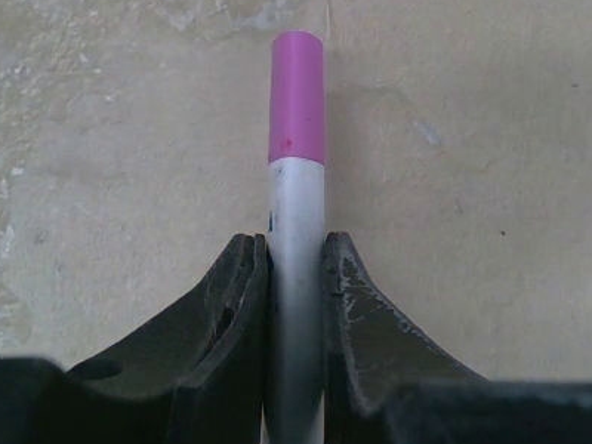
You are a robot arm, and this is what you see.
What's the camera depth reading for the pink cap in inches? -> The pink cap is at a depth of 5.7 inches.
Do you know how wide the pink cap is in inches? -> The pink cap is roughly 0.5 inches across.
